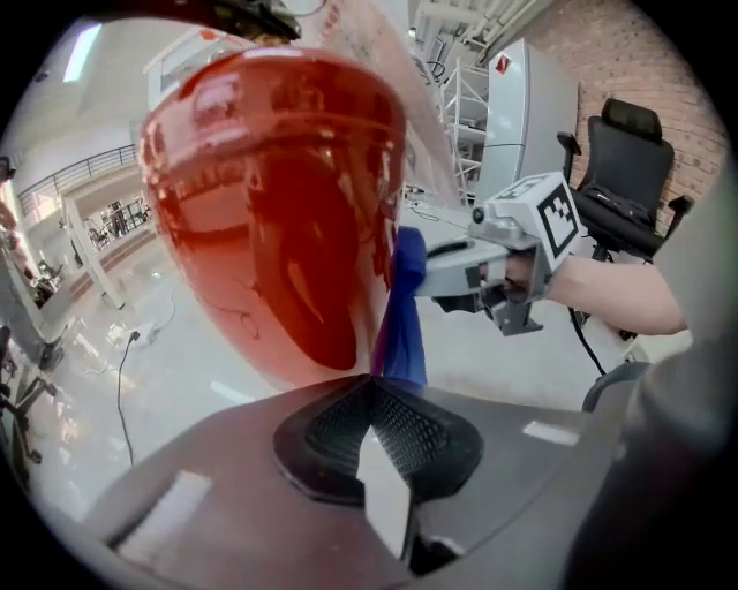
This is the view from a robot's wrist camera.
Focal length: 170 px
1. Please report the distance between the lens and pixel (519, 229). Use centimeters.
Pixel (519, 229) sits about 11.8 centimeters away.
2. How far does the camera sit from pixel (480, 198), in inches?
It's 51.5 inches away.
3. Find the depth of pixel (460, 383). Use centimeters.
Maybe 34.0 centimeters.
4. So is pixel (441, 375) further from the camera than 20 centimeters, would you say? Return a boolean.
True
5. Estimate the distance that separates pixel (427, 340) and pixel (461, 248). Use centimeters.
Close to 31.9 centimeters.
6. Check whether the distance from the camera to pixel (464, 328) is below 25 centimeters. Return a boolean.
False
